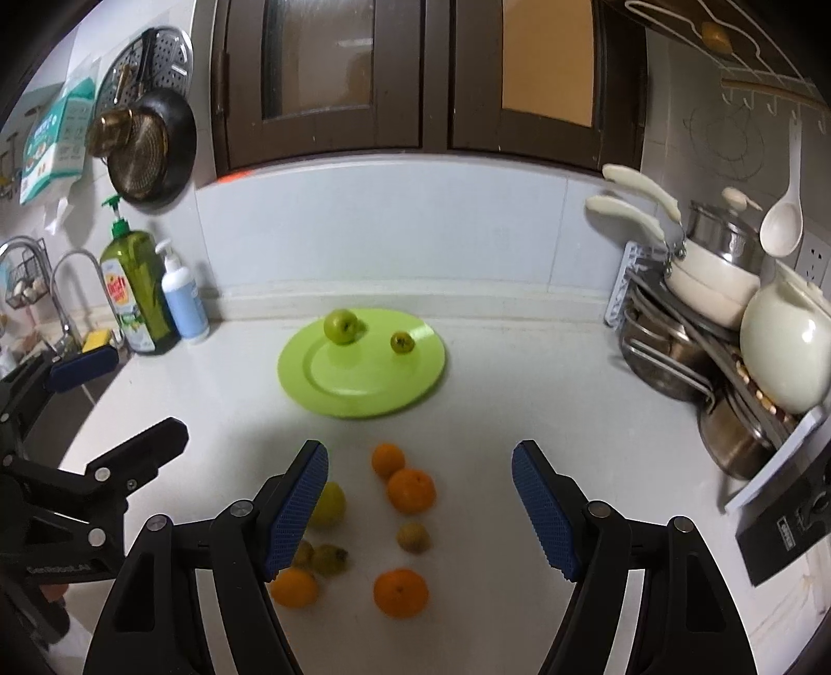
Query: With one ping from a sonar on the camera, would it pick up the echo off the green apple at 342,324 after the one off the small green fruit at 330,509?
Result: yes
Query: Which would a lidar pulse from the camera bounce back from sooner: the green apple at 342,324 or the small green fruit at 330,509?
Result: the small green fruit
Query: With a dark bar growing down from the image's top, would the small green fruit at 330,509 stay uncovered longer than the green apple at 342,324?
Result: yes
